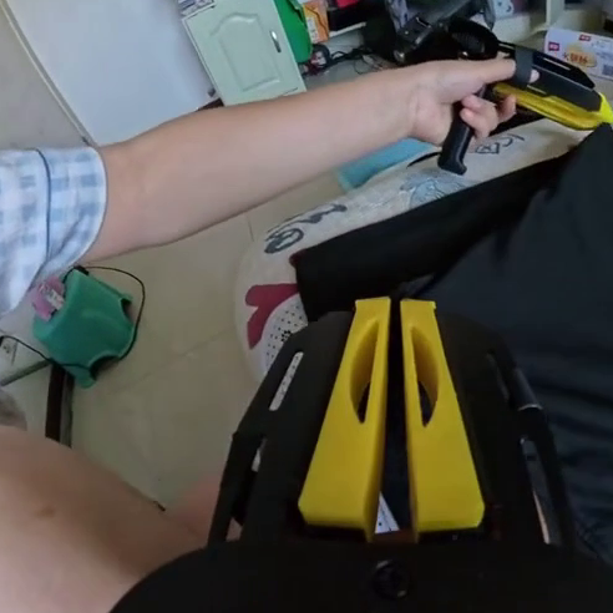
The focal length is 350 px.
Prompt: does point (x=216, y=314) exceed 1 m in distance from the camera
Response: Yes.

Prompt: Which is the more distant of point (x=315, y=261) and point (x=147, y=115)?
Response: Point (x=147, y=115).

Prompt: Can you tell how far point (x=239, y=20) is from the camera? A rough figure will do.
Response: ~2.3 m.

Prompt: I'm wondering how far point (x=214, y=374) is from point (x=216, y=314). A rough figure will do.
Response: ~0.4 m.

